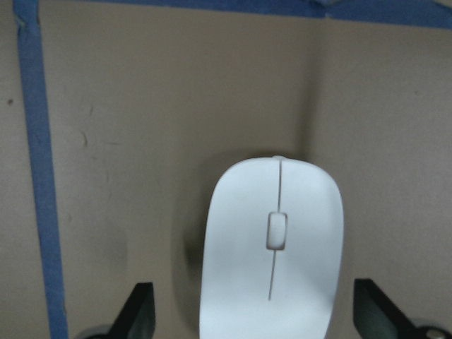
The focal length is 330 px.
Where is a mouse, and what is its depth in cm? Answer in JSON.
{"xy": [273, 240], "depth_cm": 14.8}
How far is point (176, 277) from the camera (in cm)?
16.8
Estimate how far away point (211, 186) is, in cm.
15.2
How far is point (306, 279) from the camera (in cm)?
15.2
